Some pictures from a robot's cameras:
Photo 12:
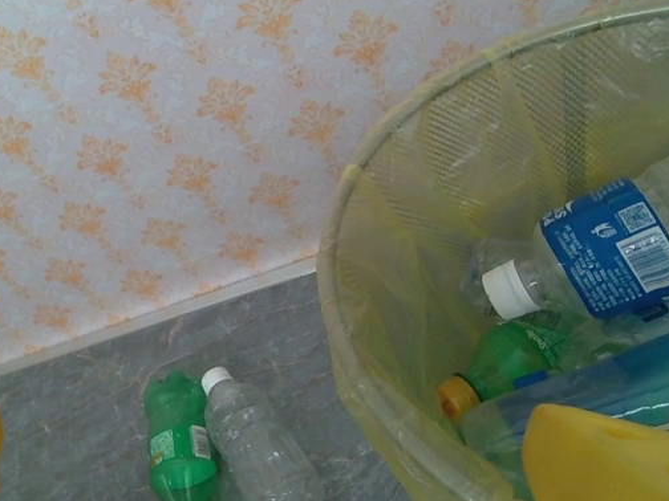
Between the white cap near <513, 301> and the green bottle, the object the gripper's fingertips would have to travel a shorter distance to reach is the white cap.
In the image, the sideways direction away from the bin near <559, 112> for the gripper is left.
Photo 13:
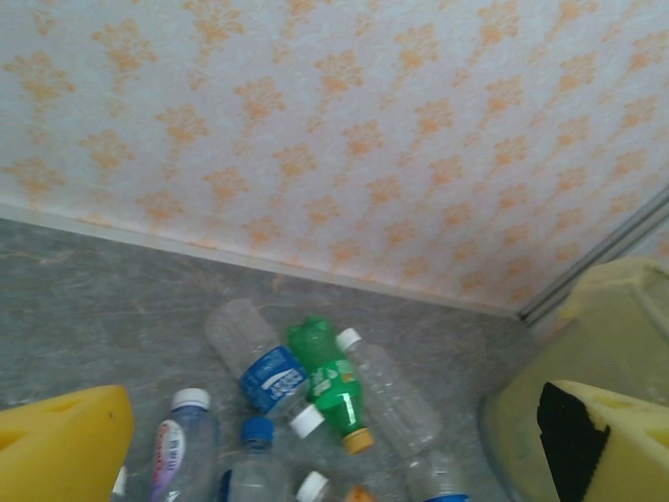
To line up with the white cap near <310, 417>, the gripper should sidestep left.
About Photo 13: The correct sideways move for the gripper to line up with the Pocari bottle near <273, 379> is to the left.
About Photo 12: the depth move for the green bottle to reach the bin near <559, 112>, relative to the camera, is closer
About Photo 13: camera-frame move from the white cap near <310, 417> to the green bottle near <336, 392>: 2.7 centimetres to the right, 1.7 centimetres up and 2.7 centimetres forward
